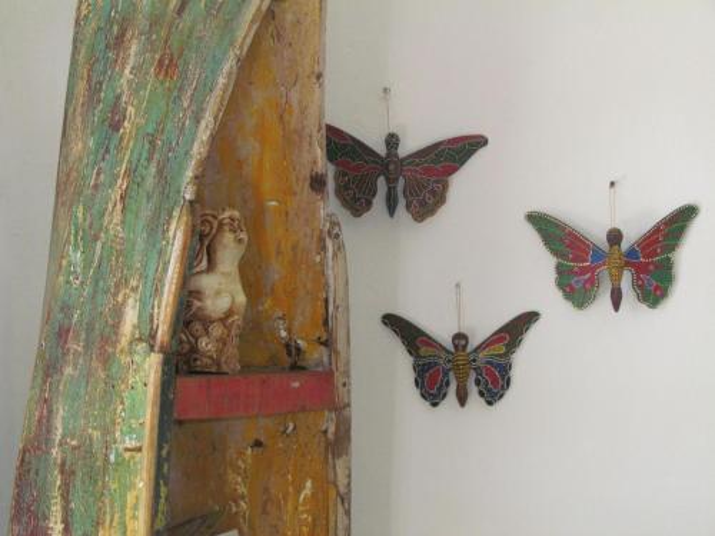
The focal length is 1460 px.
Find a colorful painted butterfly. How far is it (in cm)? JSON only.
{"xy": [615, 260], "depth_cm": 230.3}
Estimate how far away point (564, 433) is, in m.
2.345
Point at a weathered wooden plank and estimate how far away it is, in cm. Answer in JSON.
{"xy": [253, 395], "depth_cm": 176.5}
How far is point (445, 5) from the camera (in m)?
2.485
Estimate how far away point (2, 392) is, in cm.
217.8
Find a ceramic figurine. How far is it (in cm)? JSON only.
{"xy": [215, 296], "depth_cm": 180.4}
